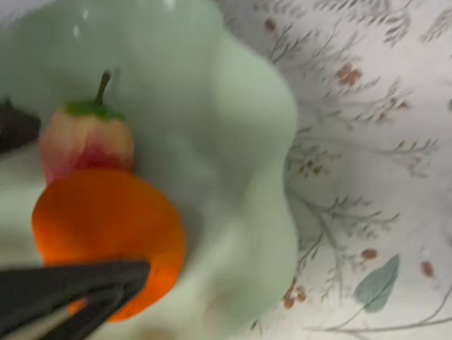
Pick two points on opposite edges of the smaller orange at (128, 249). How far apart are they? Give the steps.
Real size ≈ 7.7 cm
Edge pixels: (51, 183), (172, 287)
Apparent size = sqrt((172 - 51)^2 + (287 - 183)^2) = 160 px
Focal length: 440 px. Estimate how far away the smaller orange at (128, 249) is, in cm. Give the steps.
Depth = focal length * real size / apparent size = 440 * 7.7 / 160 = 21.2 cm
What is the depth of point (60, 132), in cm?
24.4
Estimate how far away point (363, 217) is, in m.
0.25
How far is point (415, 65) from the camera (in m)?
0.26
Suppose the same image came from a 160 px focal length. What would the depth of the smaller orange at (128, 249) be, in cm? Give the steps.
Depth = focal length * real size / apparent size = 160 * 7.7 / 160 = 7.7 cm
